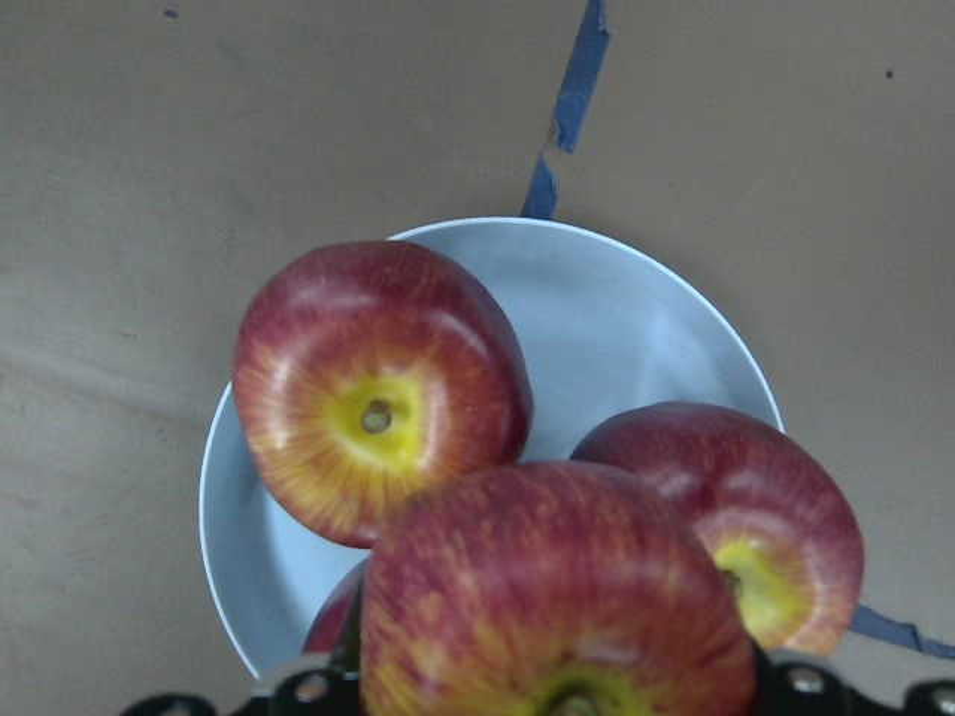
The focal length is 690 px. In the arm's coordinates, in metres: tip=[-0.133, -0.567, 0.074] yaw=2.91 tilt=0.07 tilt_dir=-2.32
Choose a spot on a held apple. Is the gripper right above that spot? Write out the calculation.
Held apple: pixel (555, 597)
Going straight down, the gripper lands at: (510, 522)
Offset right in the image: about 0.000 m
Offset up in the image: about 0.024 m (as if seen from straight overhead; perspective puts the point's pixel below the landing spot)
Image right, in the arm's axes = (cos(yaw), sin(yaw)) = (cos(2.91), sin(2.91)) = (-0.973, 0.230)
Image up, in the arm's axes = (-sin(yaw), cos(yaw)) = (-0.230, -0.973)
Move = offset right * image right + offset up * image up = 0.000 * (-0.973, 0.230) + 0.024 * (-0.230, -0.973) = (-0.006, -0.023) m
Goal = tip + move = (-0.133, -0.567) + (-0.006, -0.023) = (-0.139, -0.590) m
Length of the move = sqrt((-0.006)^2 + (-0.023)^2) = 0.024 m
Lined up (within 0.02 m)? 0.024 >= 0.02, so no
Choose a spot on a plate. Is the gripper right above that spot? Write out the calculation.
Plate: pixel (628, 319)
Going straight down, the gripper lands at: (510, 522)
Offset right in the image: about 0.038 m
Offset up in the image: about 0.066 m
Image right, in the arm's axes = (cos(yaw), sin(yaw)) = (cos(2.91), sin(2.91)) = (-0.973, 0.230)
Image up, in the arm's axes = (-sin(yaw), cos(yaw)) = (-0.230, -0.973)
Move = offset right * image right + offset up * image up = 0.038 * (-0.973, 0.230) + 0.066 * (-0.230, -0.973) = (-0.052, -0.055) m
Goal = tip + move = (-0.133, -0.567) + (-0.052, -0.055) = (-0.185, -0.622) m
Length of the move = sqrt((-0.052)^2 + (-0.055)^2) = 0.076 m
Lined up (within 0.02 m)? 0.076 >= 0.02, so no
